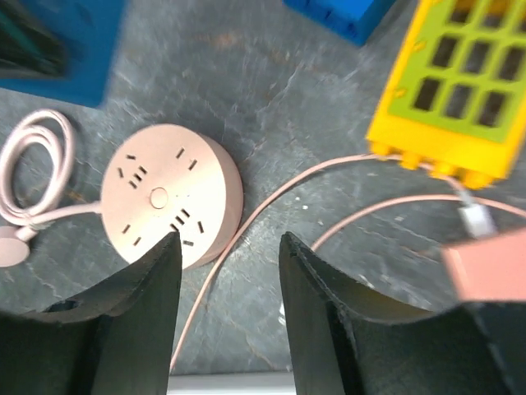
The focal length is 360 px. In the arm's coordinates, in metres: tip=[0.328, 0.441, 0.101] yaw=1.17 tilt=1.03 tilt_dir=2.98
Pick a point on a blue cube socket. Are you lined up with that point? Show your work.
Blue cube socket: at (350, 16)
Where the gripper would land if lowered straight down: (282, 236)
Offset right in the image ≈ 0.050 m
Offset up in the image ≈ 0.119 m
Image right, in the arm's axes = (cos(yaw), sin(yaw)) = (cos(1.17), sin(1.17)) = (0.390, 0.921)
Image up, in the arm's axes = (-sin(yaw), cos(yaw)) = (-0.921, 0.390)
Move = offset right * image right + offset up * image up = 0.050 * (0.390, 0.921) + 0.119 * (-0.921, 0.390) = (-0.090, 0.092) m
Target = tip + move = (0.328, 0.441) + (-0.090, 0.092) = (0.238, 0.533) m
Length of the move = sqrt((-0.090)^2 + 0.092^2) = 0.129 m
Lined up (within 0.02 m)? 0.129 >= 0.02, so no
